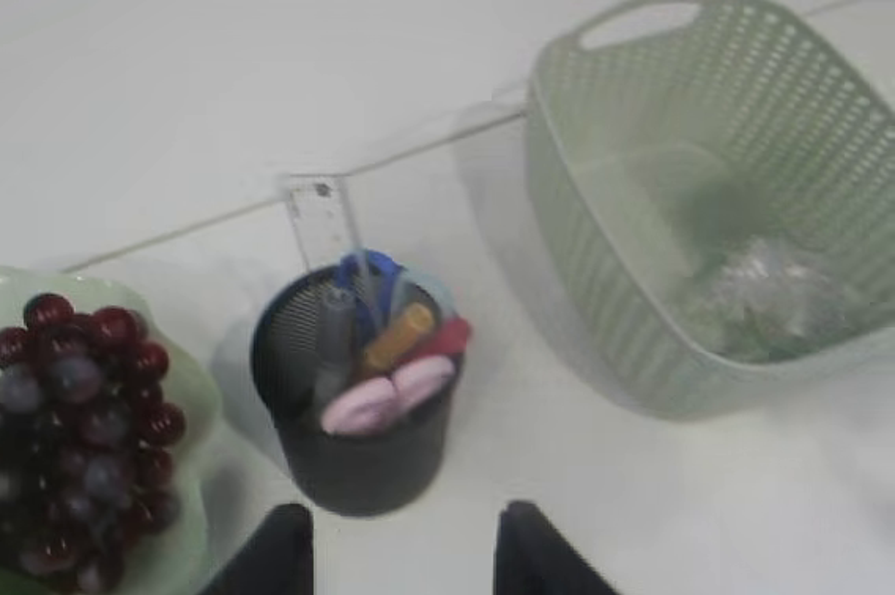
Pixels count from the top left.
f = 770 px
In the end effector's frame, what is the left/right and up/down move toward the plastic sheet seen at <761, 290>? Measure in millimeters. Right: 180 mm, then down: 39 mm.
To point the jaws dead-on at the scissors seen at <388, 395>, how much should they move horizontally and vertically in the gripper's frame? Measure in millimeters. Left: 4 mm, then down: 38 mm.
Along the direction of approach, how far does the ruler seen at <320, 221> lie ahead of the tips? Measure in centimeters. 35.2 cm.
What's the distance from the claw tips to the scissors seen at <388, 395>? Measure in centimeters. 14.9 cm.
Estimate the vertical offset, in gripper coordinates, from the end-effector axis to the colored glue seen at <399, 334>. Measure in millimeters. Down: 24 mm.
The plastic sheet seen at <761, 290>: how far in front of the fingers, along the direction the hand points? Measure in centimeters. 27.4 cm.
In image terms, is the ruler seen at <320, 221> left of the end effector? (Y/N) Y.
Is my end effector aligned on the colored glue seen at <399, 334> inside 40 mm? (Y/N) Y.
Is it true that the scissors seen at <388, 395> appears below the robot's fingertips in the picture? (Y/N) N.
